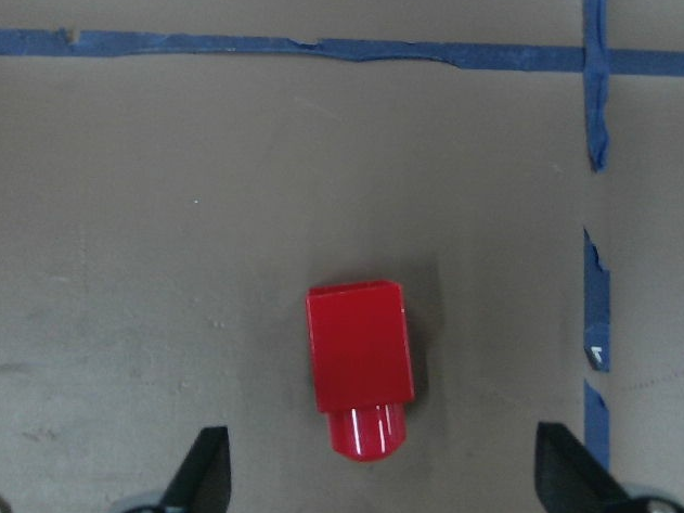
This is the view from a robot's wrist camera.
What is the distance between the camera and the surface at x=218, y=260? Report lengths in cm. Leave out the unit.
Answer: 18.8
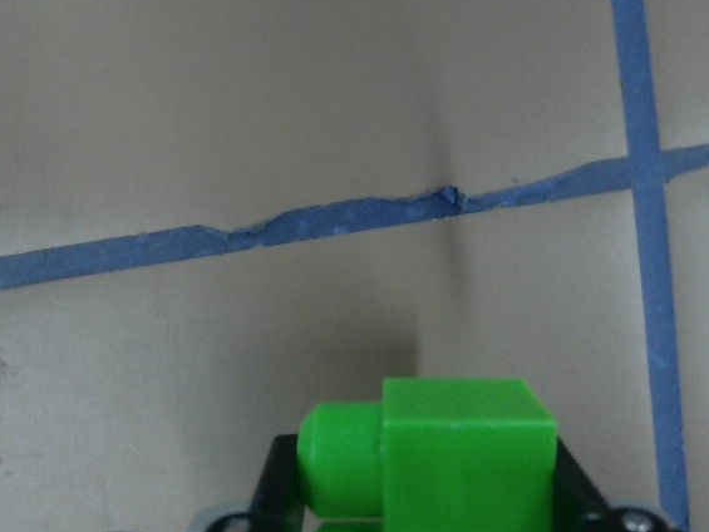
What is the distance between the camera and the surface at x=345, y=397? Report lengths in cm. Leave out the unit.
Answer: 19.1
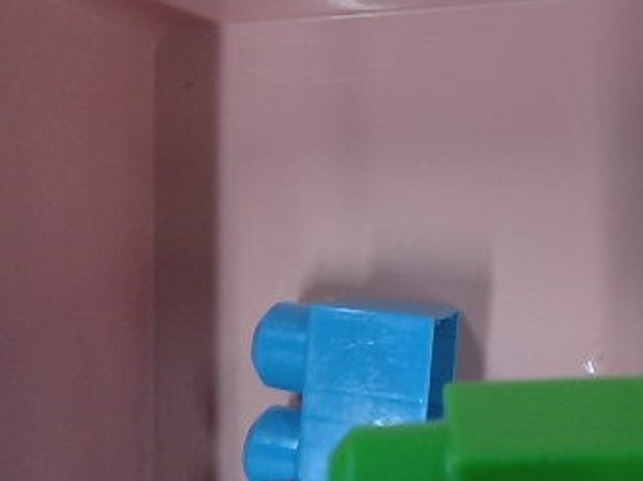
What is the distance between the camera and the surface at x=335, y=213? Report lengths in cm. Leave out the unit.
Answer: 29.2
